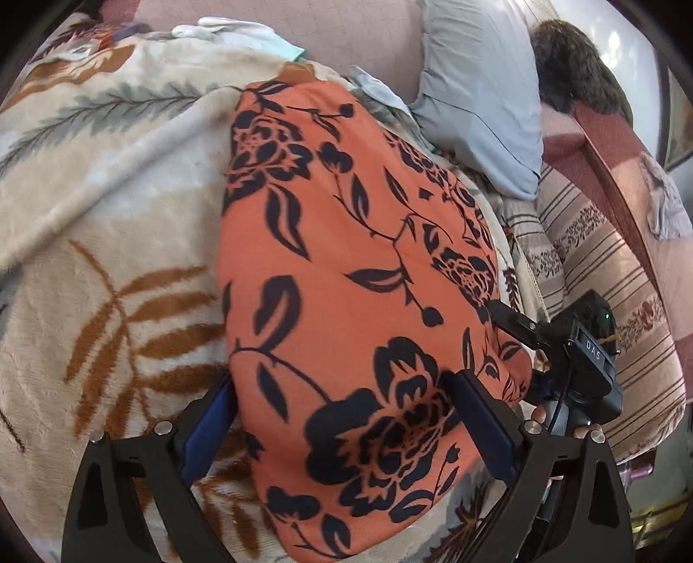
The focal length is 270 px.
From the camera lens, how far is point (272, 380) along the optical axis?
8.4 centimetres

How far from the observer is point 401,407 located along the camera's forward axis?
0.093 m

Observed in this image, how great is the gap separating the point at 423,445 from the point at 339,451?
42mm

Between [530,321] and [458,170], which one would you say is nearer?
[530,321]

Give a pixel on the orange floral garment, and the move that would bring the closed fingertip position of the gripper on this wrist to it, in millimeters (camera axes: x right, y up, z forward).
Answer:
(346, 259), offset (1, 52, -15)

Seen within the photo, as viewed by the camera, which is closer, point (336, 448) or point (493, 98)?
point (336, 448)

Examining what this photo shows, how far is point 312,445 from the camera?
79mm

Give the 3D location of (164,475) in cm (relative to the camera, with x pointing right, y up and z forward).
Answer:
(-4.8, -4.6, 4.6)

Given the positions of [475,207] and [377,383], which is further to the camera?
[475,207]

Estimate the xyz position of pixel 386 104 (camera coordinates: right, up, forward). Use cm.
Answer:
(5.3, 25.3, 27.6)

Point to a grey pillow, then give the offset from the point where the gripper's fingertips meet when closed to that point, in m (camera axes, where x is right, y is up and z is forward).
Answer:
(476, 87), offset (0.168, 0.307, 0.099)

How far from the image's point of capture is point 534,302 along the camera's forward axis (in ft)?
1.295

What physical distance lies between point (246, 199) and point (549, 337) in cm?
21.4

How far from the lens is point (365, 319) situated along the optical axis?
0.104m

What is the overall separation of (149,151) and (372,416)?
181 mm

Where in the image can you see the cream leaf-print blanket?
(108, 216)

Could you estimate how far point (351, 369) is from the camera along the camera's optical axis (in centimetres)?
9.1

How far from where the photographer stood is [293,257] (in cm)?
9.8

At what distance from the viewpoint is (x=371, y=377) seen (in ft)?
0.304

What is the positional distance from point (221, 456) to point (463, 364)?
0.408ft
